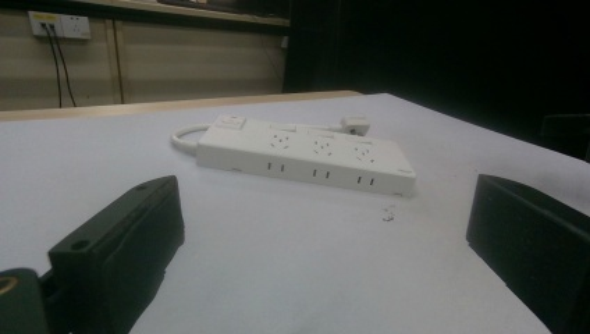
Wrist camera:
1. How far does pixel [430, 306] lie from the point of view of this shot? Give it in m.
approx. 0.185 metres
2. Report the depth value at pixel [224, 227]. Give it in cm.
approx. 21.9 centimetres
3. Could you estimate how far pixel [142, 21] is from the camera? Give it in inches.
approx. 50.1 inches
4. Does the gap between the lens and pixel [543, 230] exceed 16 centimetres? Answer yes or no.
no
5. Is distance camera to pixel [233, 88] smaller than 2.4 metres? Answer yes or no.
yes
